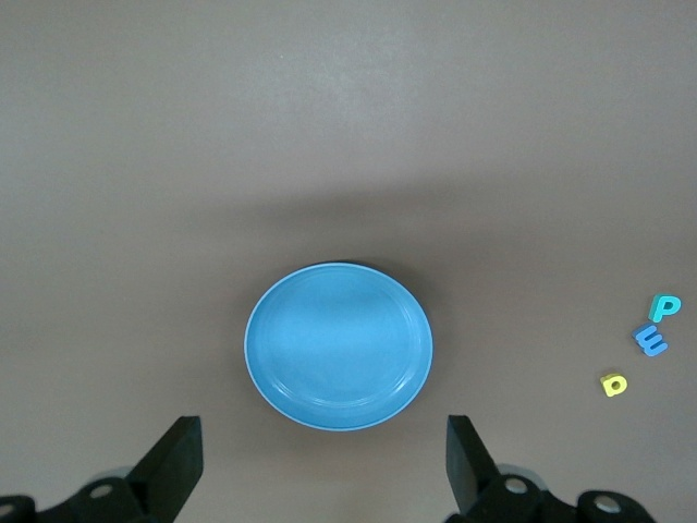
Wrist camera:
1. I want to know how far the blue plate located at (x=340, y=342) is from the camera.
Depth: 46.2 cm.
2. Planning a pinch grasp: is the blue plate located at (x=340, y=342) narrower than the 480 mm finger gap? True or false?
true
